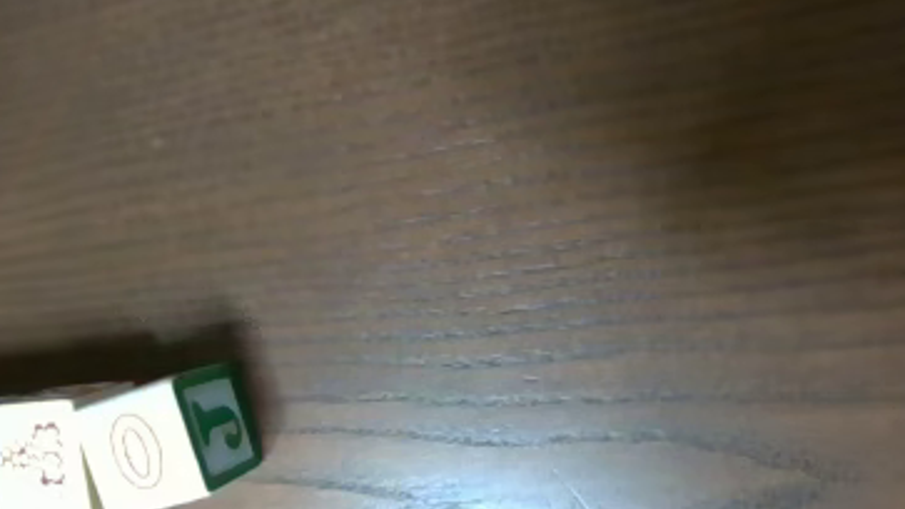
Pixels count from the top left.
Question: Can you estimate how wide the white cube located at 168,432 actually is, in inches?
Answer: The real width of the white cube located at 168,432 is roughly 1.2in.

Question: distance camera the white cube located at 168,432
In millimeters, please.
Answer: The white cube located at 168,432 is at a depth of 193mm.

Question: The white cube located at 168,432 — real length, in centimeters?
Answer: From one end to the other, the white cube located at 168,432 is roughly 4.2cm.

